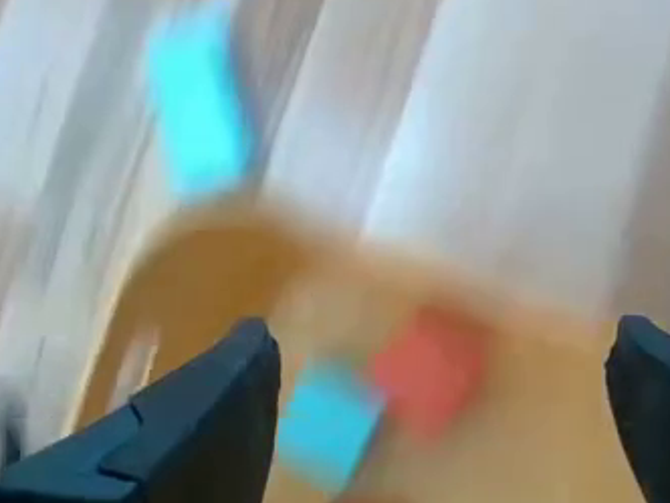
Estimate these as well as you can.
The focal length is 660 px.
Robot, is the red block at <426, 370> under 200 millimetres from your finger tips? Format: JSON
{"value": true}
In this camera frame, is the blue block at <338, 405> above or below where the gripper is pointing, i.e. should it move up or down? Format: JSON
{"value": "down"}
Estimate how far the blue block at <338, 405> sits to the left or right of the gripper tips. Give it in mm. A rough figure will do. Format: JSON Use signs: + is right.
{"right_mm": -26}
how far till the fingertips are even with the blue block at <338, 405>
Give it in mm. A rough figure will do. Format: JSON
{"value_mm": 101}
